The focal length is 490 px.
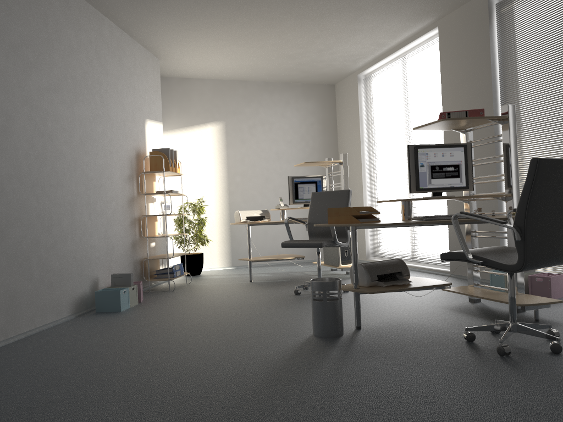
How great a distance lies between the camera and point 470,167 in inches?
150

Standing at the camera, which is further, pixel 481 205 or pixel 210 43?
pixel 210 43

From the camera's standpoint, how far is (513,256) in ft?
9.20

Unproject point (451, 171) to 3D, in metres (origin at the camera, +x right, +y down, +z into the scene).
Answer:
(1.32, -0.31, 3.79)

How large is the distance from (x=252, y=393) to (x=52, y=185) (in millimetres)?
2759

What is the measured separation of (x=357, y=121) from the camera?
25.1 feet

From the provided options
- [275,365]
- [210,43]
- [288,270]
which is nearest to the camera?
[275,365]

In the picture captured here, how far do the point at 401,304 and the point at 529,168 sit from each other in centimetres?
199

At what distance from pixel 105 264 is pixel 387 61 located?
4730 millimetres

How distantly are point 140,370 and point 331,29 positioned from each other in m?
4.58

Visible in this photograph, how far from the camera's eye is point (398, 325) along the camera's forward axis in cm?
344

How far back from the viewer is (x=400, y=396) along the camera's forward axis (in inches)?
84.0

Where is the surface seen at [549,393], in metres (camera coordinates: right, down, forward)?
(1.15, 0.78, 2.08)

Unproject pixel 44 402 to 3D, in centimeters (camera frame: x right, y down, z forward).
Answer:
(-110, 89, 227)

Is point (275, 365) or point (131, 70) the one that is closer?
point (275, 365)

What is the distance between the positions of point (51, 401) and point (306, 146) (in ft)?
20.9

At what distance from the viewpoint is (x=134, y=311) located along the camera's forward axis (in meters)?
4.44

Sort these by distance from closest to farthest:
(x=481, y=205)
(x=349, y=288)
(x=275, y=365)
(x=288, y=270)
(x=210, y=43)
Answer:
(x=275, y=365), (x=349, y=288), (x=481, y=205), (x=210, y=43), (x=288, y=270)

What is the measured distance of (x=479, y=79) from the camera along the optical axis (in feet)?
16.8

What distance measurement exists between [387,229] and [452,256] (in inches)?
174

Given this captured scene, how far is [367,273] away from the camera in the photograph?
340cm

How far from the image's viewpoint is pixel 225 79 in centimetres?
773

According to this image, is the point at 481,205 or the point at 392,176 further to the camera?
the point at 392,176
